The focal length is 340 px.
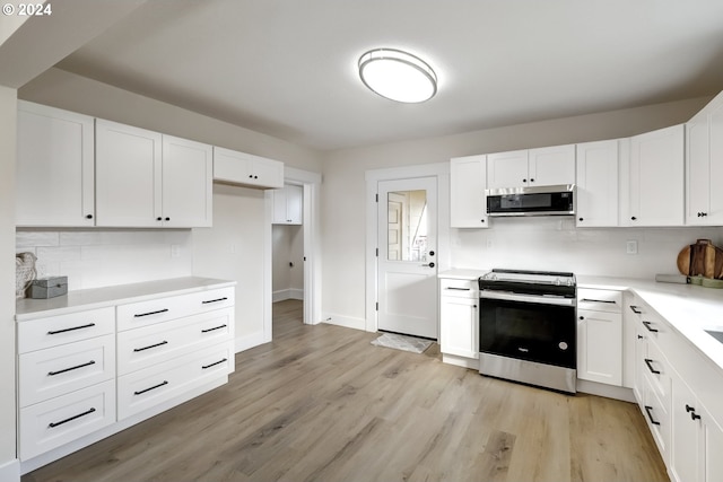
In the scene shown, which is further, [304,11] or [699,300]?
[699,300]

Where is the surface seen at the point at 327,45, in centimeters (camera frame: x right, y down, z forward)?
(-21, -121, 213)

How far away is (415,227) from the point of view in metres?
4.34

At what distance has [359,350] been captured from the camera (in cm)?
389

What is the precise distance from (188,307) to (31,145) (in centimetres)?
139

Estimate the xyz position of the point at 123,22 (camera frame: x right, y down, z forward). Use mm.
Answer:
(-1307, -1204, 1891)

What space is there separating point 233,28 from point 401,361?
10.4 feet

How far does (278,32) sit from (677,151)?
2.93 metres

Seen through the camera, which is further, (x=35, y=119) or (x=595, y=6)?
(x=35, y=119)

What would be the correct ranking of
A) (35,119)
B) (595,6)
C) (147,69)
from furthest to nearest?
(147,69)
(35,119)
(595,6)

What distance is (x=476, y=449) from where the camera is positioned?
2.14m

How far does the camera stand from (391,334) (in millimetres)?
4480

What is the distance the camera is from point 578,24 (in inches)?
75.0

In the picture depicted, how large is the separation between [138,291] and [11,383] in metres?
0.80

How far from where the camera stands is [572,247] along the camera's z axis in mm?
3373

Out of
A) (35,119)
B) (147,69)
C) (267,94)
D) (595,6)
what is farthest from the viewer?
(267,94)

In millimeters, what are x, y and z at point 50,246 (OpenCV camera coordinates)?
(-2162, 39, 2391)

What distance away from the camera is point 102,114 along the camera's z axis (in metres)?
2.66

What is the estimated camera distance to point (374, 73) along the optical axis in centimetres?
235

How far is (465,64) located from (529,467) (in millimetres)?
2563

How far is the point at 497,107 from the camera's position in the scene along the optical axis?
3.16m

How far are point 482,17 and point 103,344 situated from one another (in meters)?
2.96

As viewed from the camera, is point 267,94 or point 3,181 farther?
point 267,94
